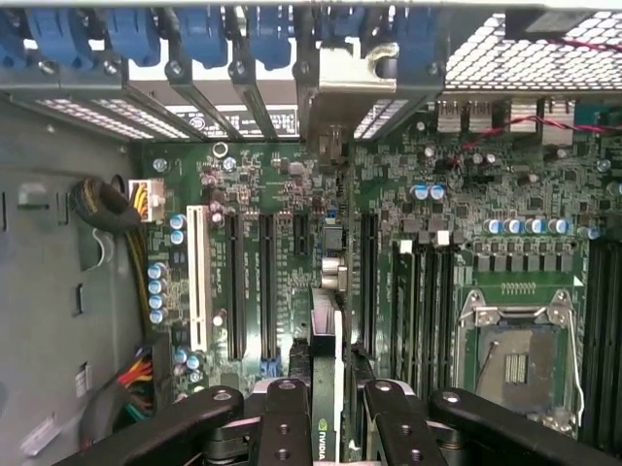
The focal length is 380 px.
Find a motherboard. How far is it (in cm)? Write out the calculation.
Pixel: (450, 235)
Endpoints: (148, 237), (587, 276)
Span in pixels = √((587 - 148)² + (276 - 237)²) = 441 px
Actual span ≈ 27.5 cm
Distance from the camera = focal length × actual span / span in pixels = 380 × 27.5 / 441 = 23.7 cm
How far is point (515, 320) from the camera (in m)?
0.239
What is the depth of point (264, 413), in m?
0.091
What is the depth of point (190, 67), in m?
0.120
